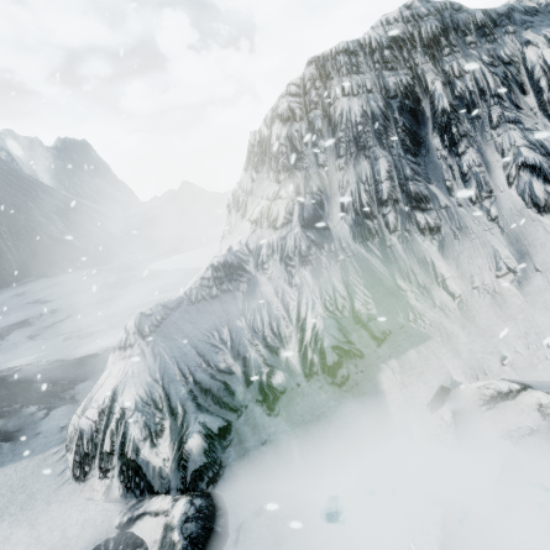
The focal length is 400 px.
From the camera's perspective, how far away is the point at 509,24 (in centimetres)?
697

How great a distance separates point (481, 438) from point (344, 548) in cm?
147

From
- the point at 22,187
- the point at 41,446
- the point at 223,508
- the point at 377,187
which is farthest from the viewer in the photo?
the point at 22,187

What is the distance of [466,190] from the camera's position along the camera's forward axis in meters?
5.85

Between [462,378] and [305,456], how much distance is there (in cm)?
177

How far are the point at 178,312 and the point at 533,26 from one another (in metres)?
8.28

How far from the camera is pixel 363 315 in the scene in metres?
5.03

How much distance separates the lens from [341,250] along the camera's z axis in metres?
5.82

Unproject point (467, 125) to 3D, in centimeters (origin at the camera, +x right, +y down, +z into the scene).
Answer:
(322, -250, 624)

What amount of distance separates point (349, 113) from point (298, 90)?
135 cm

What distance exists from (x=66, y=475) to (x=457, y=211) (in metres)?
5.91

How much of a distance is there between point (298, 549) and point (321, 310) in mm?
2594

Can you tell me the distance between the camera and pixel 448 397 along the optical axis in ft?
13.0

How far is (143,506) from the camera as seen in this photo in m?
3.72

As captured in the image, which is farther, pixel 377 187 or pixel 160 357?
pixel 377 187

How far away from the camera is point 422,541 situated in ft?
9.42

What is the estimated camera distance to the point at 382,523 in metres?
3.17

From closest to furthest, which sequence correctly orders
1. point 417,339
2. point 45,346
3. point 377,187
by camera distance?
point 417,339 → point 377,187 → point 45,346

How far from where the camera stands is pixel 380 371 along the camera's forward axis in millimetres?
4478

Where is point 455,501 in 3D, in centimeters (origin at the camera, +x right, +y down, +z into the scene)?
(136, 167, 310)

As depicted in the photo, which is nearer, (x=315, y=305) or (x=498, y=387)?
(x=498, y=387)

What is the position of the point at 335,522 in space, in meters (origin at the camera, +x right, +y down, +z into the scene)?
(0.48, 1.88, 3.24)

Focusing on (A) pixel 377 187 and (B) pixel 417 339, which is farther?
(A) pixel 377 187
